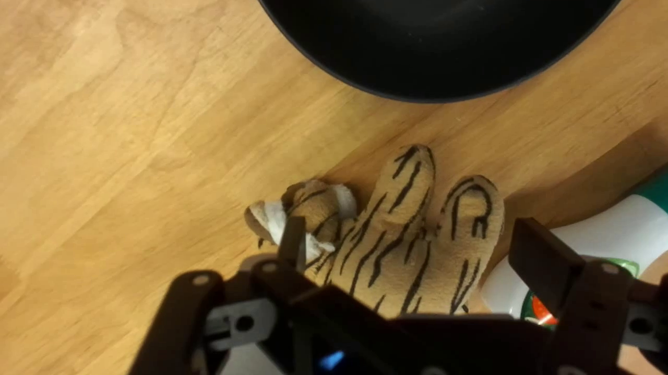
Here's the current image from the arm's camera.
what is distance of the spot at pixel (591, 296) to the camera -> It's 3.7 in away.
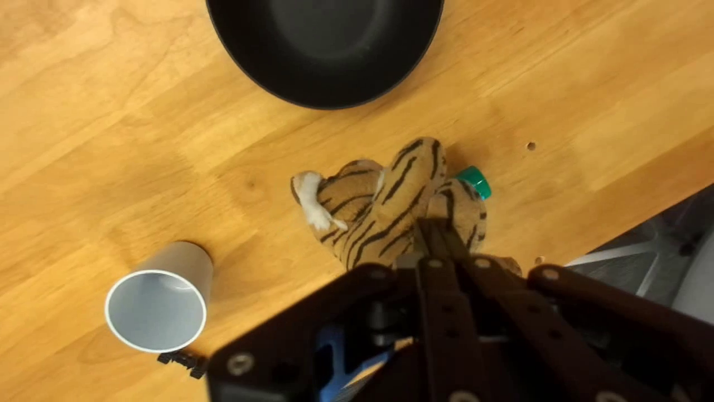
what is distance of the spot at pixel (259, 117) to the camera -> It's 14.8 in away.
